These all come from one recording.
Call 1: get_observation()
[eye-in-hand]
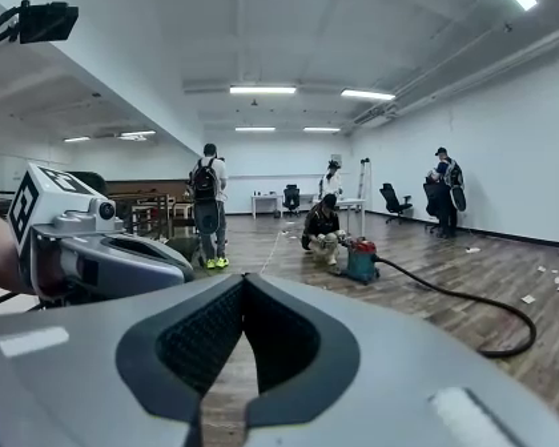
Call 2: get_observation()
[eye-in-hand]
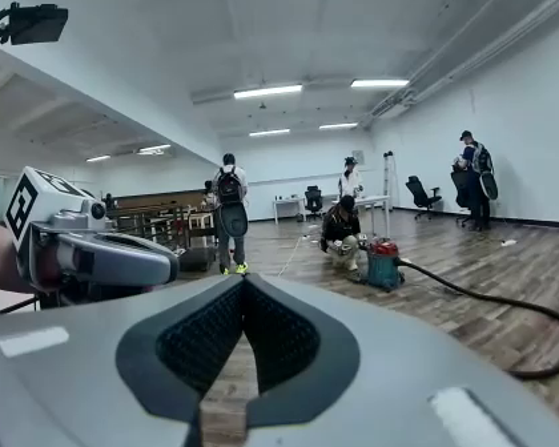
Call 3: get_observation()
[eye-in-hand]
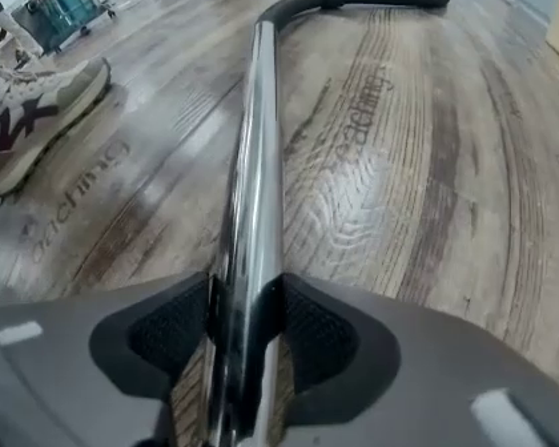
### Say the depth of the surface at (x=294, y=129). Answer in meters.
0.15 m

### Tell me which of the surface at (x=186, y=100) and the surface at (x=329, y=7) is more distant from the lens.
the surface at (x=329, y=7)

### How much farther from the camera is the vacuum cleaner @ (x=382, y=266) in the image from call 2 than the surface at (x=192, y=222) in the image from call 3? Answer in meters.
1.80 m

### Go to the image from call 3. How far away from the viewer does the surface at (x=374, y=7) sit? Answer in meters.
0.23 m

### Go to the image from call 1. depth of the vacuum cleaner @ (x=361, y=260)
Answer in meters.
2.19 m

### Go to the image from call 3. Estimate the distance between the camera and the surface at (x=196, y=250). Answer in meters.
0.12 m

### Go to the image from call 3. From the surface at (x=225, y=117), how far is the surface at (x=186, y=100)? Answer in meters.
0.06 m

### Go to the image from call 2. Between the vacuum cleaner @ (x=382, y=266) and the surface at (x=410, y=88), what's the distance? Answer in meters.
4.13 m

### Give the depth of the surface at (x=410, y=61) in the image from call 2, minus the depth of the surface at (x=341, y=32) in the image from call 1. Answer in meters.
0.72 m

